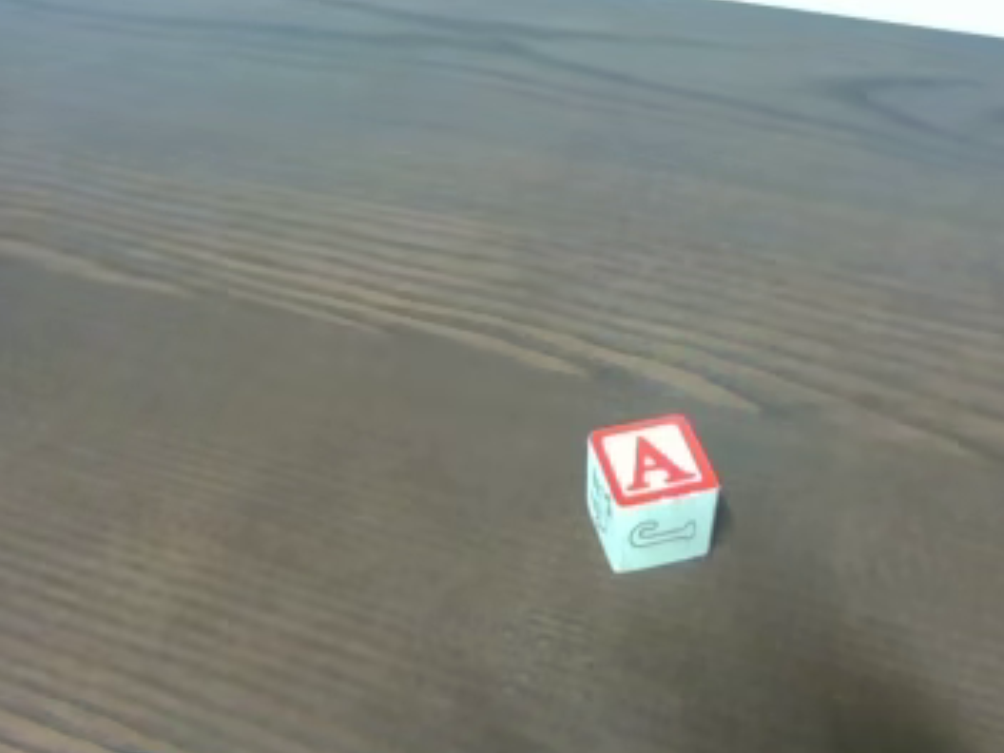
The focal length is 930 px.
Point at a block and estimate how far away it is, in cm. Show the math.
Location: (654, 483)
Edge pixels: (639, 423), (667, 563)
Size in pixels = √((667 - 639)² + (563 - 423)²) = 143 px
True size ≈ 4.1 cm
Distance from the camera = focal length × true size / size in pixels = 930 × 4.1 / 143 = 26.7 cm
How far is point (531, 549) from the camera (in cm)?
27.3
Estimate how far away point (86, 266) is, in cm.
36.0
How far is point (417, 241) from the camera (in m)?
0.376
